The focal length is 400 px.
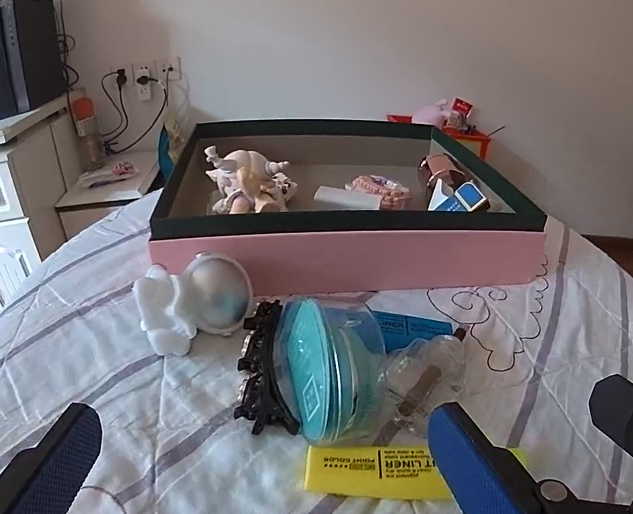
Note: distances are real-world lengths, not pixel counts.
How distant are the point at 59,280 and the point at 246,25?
1230 millimetres

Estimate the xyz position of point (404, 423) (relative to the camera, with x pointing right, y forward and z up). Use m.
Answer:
(0.044, 0.179, -0.078)

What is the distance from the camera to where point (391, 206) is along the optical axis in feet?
1.105

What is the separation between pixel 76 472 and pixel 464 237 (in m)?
0.254

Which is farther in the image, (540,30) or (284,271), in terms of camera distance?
(540,30)

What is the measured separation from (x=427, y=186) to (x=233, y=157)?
185mm

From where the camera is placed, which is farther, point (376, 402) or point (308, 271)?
point (308, 271)

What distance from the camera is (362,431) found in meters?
0.164

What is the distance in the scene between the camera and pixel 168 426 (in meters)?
0.171

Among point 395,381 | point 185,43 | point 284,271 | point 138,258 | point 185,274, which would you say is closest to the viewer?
point 395,381

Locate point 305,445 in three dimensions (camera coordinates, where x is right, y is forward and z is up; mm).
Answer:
(-3, 170, -86)

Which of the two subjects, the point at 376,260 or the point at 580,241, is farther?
the point at 580,241

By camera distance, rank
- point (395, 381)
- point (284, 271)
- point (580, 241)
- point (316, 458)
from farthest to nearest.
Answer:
point (580, 241), point (284, 271), point (395, 381), point (316, 458)

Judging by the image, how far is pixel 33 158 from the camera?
2.943 ft

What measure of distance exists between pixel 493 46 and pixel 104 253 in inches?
61.94

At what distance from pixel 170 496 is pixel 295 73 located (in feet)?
4.522

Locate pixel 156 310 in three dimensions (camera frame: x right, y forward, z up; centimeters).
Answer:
(-8.2, 19.4, -2.7)

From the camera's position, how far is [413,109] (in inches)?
55.95

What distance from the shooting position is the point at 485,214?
258 mm

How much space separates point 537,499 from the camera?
64 mm

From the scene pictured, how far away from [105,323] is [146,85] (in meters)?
1.266

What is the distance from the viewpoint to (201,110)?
1319 millimetres

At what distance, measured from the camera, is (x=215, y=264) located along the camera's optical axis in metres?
0.222
